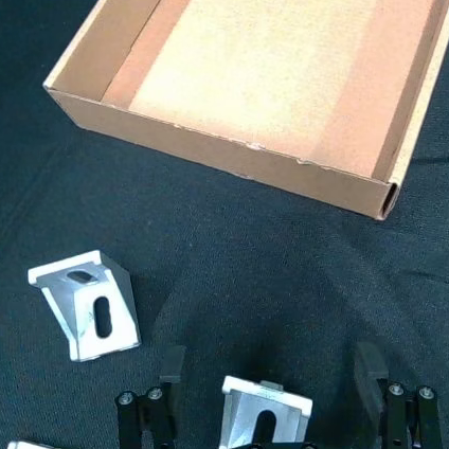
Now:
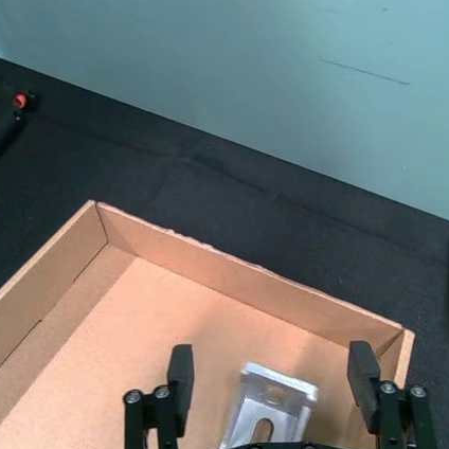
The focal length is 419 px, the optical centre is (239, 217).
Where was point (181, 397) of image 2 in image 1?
on the gripper
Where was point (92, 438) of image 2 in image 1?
[234, 42]
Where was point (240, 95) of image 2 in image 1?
out of view
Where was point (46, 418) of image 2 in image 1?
[197, 37]
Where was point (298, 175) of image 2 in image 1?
out of view
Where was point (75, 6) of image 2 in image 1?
out of view
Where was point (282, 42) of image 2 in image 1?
out of view
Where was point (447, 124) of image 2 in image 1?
out of view
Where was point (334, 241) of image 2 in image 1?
out of view
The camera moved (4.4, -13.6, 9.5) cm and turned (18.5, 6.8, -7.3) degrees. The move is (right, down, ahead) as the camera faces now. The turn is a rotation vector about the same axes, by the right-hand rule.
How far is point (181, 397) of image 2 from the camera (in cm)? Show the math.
Match in image 1: it moves with the camera, so can't triangulate
Depth ≈ 13.6 cm
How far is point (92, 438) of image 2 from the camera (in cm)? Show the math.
Match in image 1: (234, 42)
Lens distortion: small
Without the rotation = (234, 42) rotated by (-18.5, -6.8, 7.3) degrees = (198, 183)
Disparity in y = 183 - 438 = -255 px
Pixels from centre = 183 - 217 = -34 px
Depth = (focal length · move down - pixels from centre · move ahead) / disparity = (419 · (-13.6) - (-34) · 9.5) / (-255) = (-5698.4 - (-323)) / (-255) = -5375.4 / (-255) = 21.1 cm
